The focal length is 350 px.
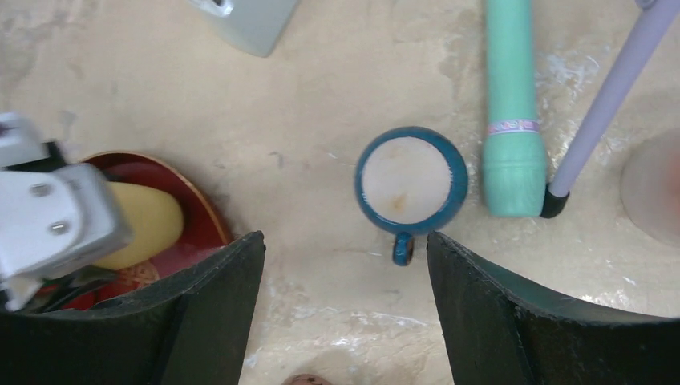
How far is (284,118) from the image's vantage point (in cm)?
34.1

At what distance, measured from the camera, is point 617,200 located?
26.2 centimetres

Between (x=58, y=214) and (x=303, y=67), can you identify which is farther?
(x=303, y=67)

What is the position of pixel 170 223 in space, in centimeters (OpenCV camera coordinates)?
(-16.7, 2.5, 32.9)

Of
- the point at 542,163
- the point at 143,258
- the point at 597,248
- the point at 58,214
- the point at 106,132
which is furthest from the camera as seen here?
the point at 106,132

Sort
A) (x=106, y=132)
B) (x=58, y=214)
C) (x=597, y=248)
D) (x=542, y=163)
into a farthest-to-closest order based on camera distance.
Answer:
(x=106, y=132)
(x=597, y=248)
(x=542, y=163)
(x=58, y=214)

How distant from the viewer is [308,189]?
335 millimetres

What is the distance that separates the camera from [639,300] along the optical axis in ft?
0.85

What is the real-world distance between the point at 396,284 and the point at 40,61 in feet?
1.70

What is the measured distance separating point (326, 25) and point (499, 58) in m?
0.16

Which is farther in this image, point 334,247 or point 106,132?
point 106,132

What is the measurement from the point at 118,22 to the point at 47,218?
1.180ft

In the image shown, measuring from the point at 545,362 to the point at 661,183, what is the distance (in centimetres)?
26.3

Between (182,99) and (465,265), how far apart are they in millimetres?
371

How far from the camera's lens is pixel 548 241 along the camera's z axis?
27.6cm

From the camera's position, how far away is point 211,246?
1.166 ft

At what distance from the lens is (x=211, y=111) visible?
0.37 metres

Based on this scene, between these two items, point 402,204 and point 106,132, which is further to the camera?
point 106,132

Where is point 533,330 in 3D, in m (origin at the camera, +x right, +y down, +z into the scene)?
(0.035, 0.025, 0.064)

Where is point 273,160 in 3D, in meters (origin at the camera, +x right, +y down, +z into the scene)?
(-0.073, -0.037, 0.345)

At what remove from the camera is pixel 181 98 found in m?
0.38

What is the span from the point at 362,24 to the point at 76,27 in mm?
363

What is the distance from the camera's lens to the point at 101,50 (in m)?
0.41
